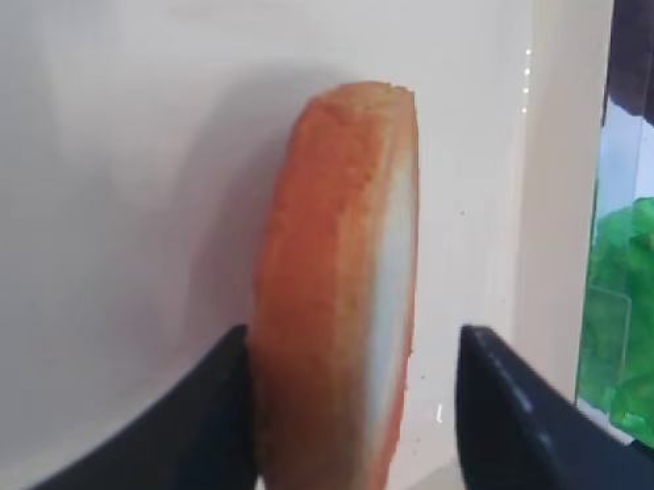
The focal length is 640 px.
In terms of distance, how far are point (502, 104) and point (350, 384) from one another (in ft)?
0.435

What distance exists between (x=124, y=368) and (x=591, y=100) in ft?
0.526

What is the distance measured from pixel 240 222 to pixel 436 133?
0.069 metres

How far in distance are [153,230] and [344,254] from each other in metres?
0.057

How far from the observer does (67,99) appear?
0.411 feet

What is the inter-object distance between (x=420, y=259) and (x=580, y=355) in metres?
0.099

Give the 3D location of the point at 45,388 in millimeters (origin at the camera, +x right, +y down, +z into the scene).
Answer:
(-58, 29, 139)

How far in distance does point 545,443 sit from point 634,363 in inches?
8.47

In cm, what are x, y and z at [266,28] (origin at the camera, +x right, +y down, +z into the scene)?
(-1.4, -5.0, 14.6)

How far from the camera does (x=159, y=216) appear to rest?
0.143m

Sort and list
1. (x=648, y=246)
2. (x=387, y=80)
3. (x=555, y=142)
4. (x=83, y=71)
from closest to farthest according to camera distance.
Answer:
(x=83, y=71) → (x=387, y=80) → (x=555, y=142) → (x=648, y=246)

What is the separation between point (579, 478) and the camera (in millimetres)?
73

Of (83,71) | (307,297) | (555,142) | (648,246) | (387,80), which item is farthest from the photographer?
(648,246)

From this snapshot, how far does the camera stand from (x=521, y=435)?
93mm

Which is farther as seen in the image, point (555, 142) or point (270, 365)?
point (555, 142)

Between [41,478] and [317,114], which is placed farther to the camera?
[41,478]

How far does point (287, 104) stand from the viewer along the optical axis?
0.155m

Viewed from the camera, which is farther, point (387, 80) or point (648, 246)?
point (648, 246)

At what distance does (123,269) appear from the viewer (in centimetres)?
14.2

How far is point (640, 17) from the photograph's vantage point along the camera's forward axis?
0.210 m

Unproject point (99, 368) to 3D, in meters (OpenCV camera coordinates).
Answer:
(-0.049, 0.026, 0.145)

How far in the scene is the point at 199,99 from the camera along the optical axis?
0.462 feet

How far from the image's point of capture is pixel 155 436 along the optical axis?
0.081 m
